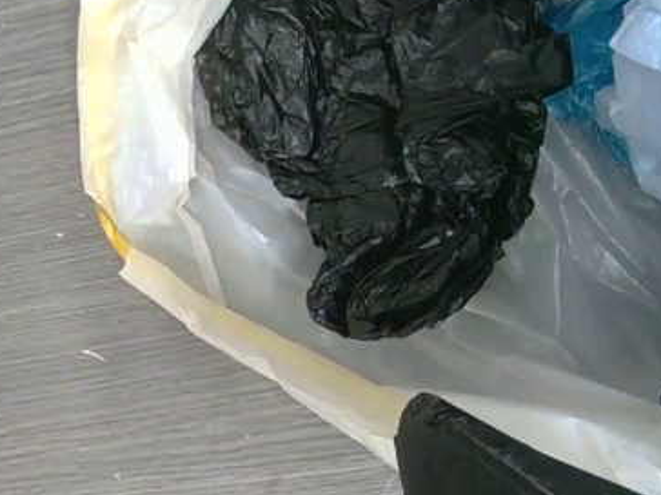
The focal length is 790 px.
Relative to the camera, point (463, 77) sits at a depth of 25.4 centimeters.
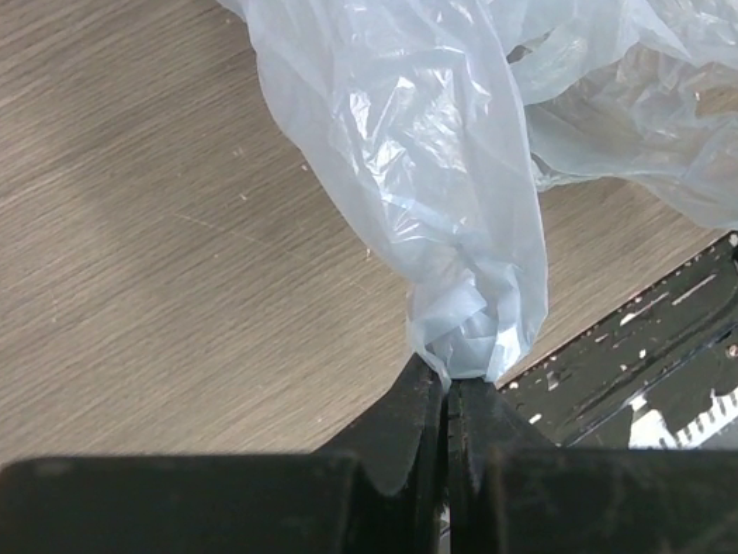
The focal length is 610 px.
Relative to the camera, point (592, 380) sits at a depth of 38.4 centimeters.
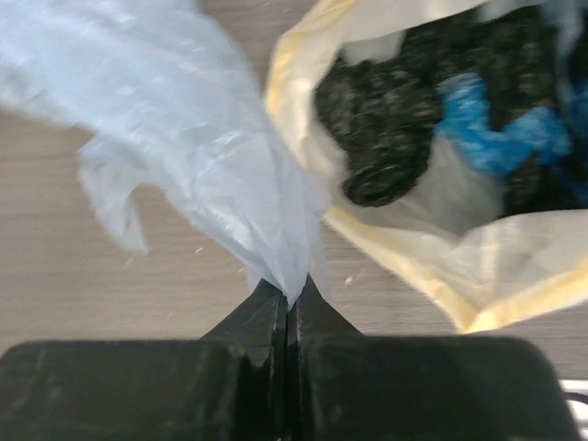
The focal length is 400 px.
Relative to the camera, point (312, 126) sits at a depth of 38.5 centimeters.
